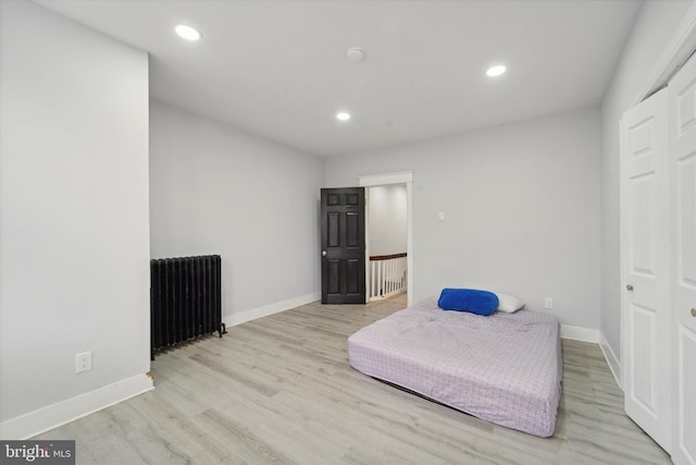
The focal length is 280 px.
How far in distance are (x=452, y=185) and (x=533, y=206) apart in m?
1.02

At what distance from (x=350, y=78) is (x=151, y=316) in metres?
2.95

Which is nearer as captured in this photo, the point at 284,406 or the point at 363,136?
the point at 284,406

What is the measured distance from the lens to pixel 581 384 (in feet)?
7.28

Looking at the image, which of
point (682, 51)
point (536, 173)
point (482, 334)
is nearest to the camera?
point (682, 51)

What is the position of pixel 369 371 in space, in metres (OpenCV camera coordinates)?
(0.18, 1.20, 2.39)

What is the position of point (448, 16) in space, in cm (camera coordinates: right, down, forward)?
(64, -138, 178)

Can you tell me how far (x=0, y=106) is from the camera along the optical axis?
158 centimetres

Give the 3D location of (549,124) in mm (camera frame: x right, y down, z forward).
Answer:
(2409, -1286, 3318)

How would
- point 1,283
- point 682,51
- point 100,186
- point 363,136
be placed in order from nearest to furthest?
1. point 682,51
2. point 1,283
3. point 100,186
4. point 363,136

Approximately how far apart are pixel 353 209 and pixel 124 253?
10.9 ft

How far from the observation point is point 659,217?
5.05 ft

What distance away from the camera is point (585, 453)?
1.52m

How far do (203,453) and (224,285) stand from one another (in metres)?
2.28

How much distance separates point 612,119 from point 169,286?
4470 millimetres

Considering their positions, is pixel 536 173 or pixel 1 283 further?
pixel 536 173

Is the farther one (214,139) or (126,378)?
(214,139)

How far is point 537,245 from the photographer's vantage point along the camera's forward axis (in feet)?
11.1

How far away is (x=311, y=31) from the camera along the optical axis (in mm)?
1923

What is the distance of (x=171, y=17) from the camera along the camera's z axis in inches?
71.5

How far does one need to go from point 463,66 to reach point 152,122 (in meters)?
3.10

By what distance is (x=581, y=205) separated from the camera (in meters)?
3.15

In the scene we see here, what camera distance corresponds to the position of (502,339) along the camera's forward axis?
2.53 meters
